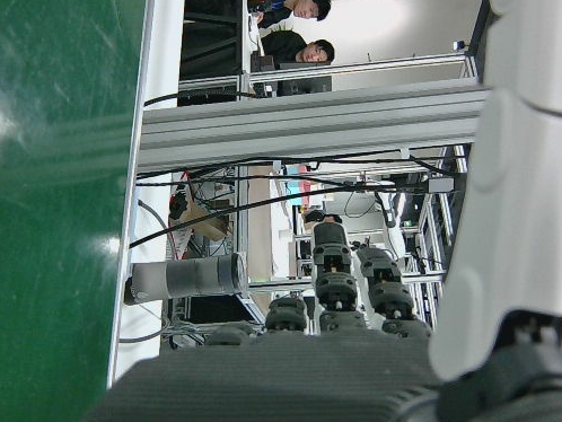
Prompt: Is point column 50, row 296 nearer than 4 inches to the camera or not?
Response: no

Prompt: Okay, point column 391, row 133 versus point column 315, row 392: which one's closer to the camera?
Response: Point column 315, row 392 is nearer the lens.

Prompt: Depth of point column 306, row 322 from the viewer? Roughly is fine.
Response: Close to 8 inches.

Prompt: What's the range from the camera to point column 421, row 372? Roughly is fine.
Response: It's roughly 4 inches from the lens.

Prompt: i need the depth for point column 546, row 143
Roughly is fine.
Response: Somewhere near 3 inches.

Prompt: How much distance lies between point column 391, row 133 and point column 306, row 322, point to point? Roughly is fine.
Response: Best guess: 13 inches.

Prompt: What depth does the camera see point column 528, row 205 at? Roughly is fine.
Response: Approximately 3 inches.

